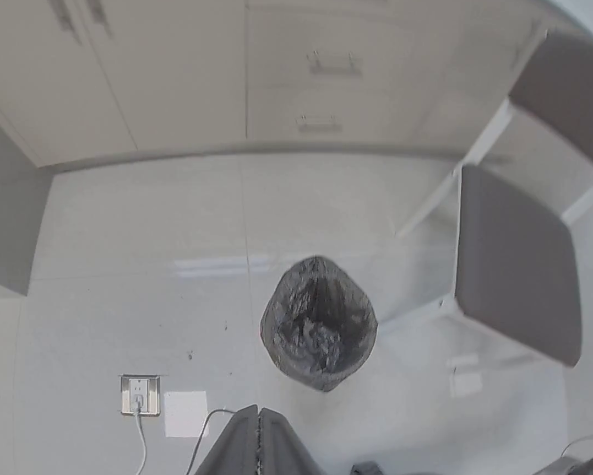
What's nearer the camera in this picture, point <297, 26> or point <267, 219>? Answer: point <297, 26>
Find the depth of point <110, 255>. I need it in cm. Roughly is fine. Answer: 81
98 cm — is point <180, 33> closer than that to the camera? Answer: yep
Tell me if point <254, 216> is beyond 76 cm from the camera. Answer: yep
